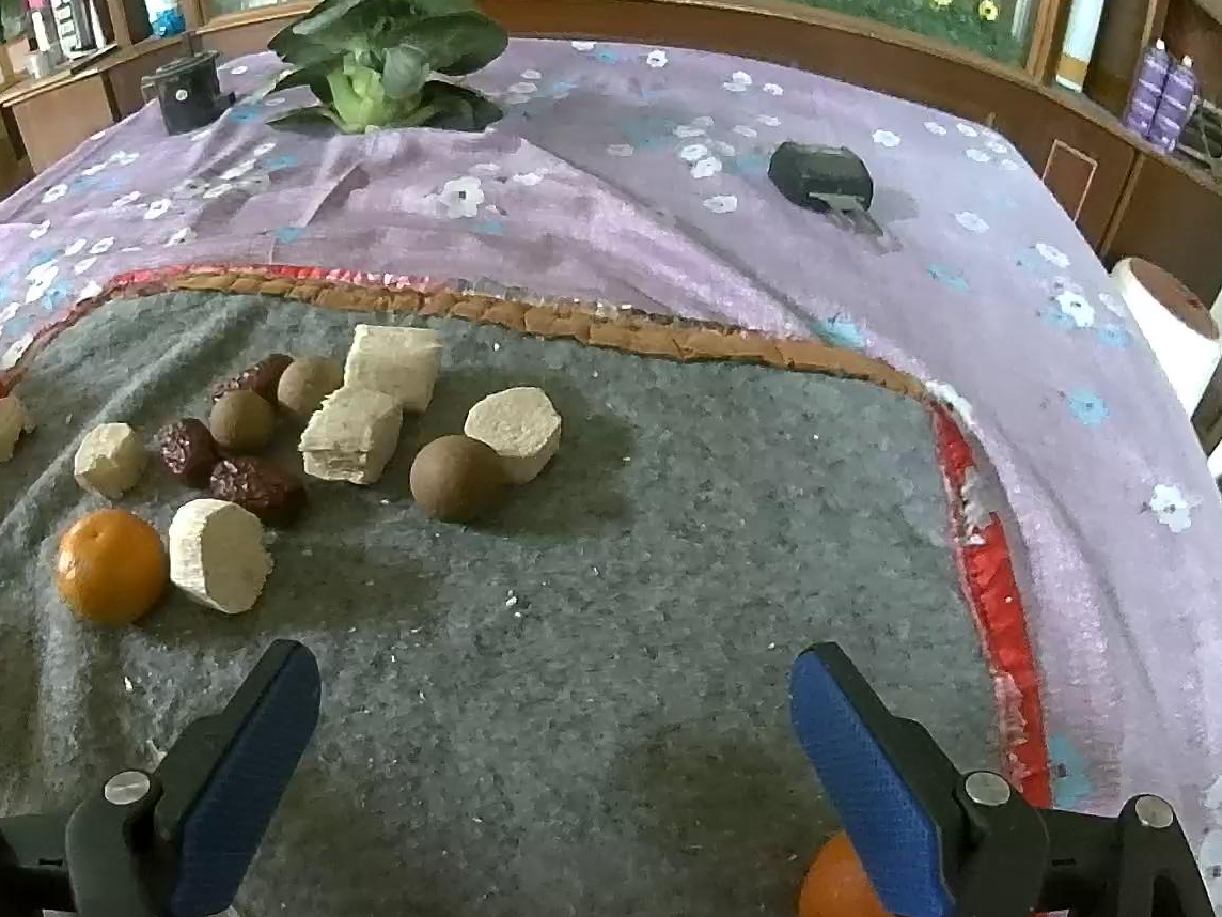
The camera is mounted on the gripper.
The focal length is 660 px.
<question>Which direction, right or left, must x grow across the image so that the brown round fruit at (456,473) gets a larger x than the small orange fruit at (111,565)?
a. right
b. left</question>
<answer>a</answer>
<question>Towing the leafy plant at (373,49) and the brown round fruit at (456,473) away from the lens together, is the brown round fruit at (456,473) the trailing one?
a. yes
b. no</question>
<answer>a</answer>
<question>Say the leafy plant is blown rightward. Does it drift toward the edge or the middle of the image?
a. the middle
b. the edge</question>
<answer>a</answer>
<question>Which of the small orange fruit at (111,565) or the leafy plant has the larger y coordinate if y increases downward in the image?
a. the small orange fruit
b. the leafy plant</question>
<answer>a</answer>
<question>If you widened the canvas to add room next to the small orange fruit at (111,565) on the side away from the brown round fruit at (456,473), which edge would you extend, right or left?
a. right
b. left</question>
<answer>b</answer>
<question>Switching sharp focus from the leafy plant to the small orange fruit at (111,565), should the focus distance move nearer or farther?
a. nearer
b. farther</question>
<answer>a</answer>
